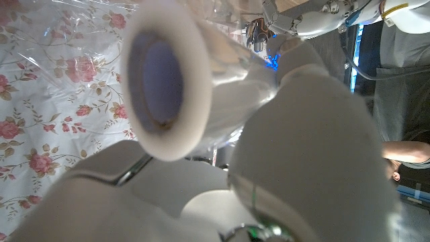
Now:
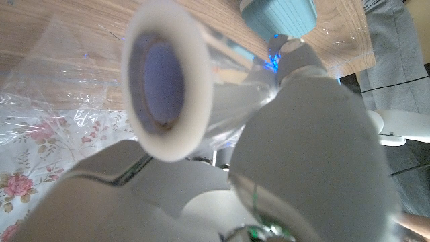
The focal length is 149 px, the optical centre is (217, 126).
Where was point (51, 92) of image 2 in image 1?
out of view
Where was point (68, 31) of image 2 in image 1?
out of view
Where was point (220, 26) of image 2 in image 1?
out of view
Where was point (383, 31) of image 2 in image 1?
out of view
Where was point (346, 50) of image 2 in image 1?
out of view
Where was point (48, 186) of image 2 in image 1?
[27, 85]
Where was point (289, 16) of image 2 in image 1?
out of view
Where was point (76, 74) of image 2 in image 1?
out of view
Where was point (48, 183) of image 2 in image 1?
[27, 82]
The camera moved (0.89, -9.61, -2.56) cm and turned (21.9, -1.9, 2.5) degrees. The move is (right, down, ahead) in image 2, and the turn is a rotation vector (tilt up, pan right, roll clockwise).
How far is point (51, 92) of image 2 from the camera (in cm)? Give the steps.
Same point in image 1: out of view, so can't triangulate
Depth by eye ≈ 38.9 cm
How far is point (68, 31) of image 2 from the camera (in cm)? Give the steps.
Same point in image 1: out of view, so can't triangulate
Depth by eye ≈ 22.7 cm
